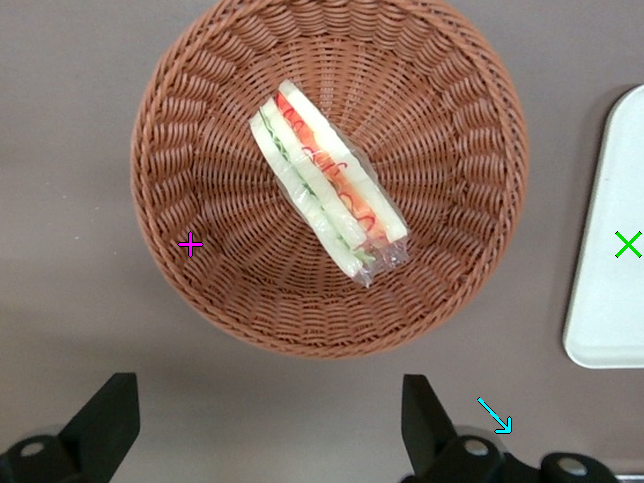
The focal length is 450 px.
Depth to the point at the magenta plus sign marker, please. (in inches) About 14.5 in.
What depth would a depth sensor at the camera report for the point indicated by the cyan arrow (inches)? About 19.1 in.
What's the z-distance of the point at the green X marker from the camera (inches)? About 16.2 in.
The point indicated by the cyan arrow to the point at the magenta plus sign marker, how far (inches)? About 15.2 in.
